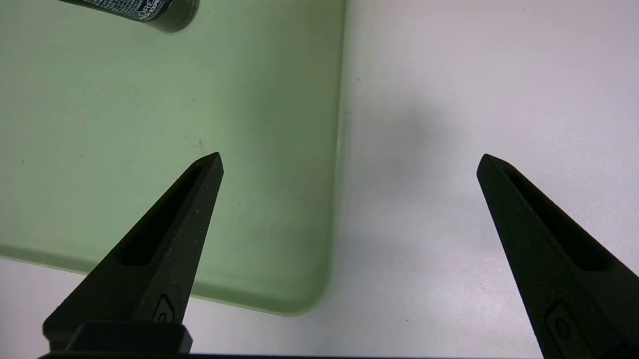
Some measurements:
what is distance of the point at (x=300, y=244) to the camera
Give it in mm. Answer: about 236 millimetres
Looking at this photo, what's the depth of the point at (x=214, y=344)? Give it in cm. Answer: about 25.9 centimetres
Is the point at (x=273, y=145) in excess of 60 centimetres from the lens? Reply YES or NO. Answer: NO
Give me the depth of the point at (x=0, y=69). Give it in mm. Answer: about 297 millimetres
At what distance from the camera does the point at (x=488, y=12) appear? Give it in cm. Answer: about 20.3 centimetres
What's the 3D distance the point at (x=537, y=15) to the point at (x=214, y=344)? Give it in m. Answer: about 0.316 metres
